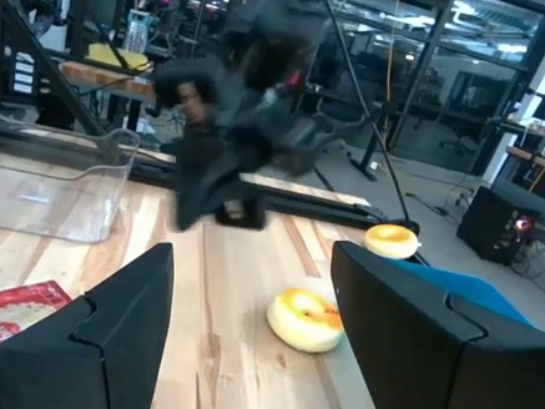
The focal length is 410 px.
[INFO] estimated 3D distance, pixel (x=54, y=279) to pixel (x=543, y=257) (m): 3.80
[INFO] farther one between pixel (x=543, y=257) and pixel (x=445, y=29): pixel (x=445, y=29)
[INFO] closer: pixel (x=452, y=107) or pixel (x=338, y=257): pixel (x=338, y=257)
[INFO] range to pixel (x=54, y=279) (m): 0.38
